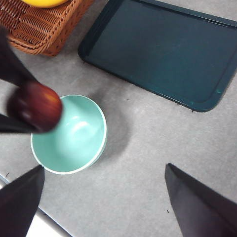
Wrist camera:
depth from camera for the tray located at 167,51
No need to be exact.
0.38 m
Determine the displacement, expressed in the gripper frame, that brings the fingertips to the basket located at 37,27. No need to be exact.
0.14 m to the left; 0.08 m up; 0.41 m forward
The tray located at 167,51: does the gripper go up or down in its camera picture to point straight at it?
Up
Is the tray located at 167,51 further left than the gripper is?
No
